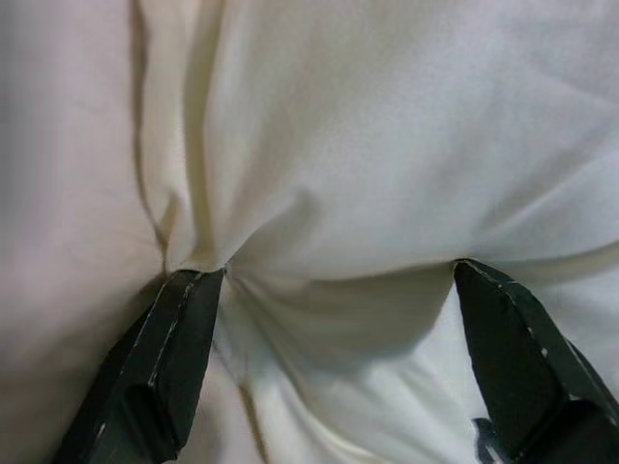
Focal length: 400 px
Operator: Is the surface at (309, 182) in front of the surface at (230, 263), as seen from the camera? Write 1 for yes and 0 for no.
Robot: 1
Operator: Camera-to-surface at (440, 245) range? [meters]
Robot: 0.096 m.
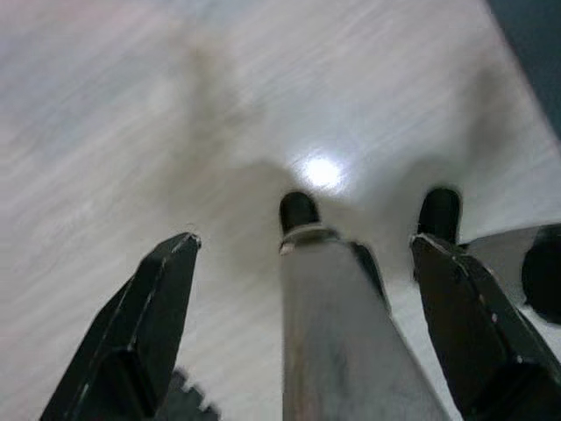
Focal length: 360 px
Operator: Camera-to-surface at (35, 116) range? [meters]
Robot: 0.617 m.
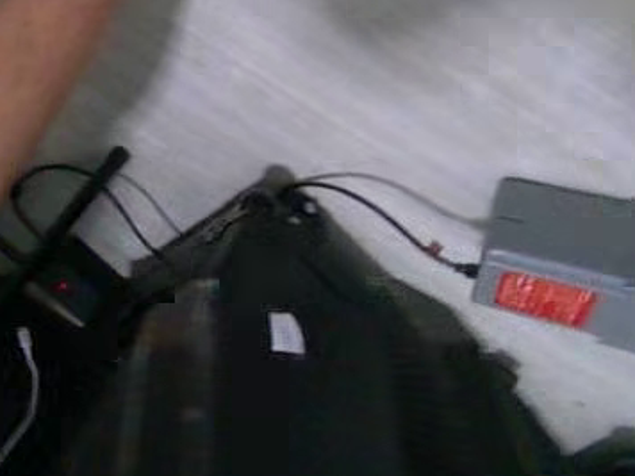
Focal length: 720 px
Operator: Camera-to-surface at (418, 261) range? [meters]
Robot: 0.781 m.
